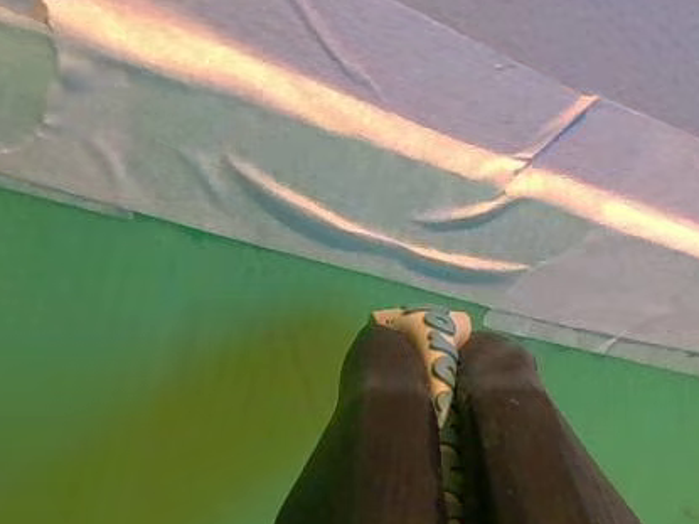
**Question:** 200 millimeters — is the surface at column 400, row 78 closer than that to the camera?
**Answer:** yes

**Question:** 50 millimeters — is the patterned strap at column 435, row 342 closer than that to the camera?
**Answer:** no

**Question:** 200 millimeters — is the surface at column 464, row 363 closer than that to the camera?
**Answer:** yes

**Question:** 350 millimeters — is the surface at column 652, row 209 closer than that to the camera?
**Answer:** yes

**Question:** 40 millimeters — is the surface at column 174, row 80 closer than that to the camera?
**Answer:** no

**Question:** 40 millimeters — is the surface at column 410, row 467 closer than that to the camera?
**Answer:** no

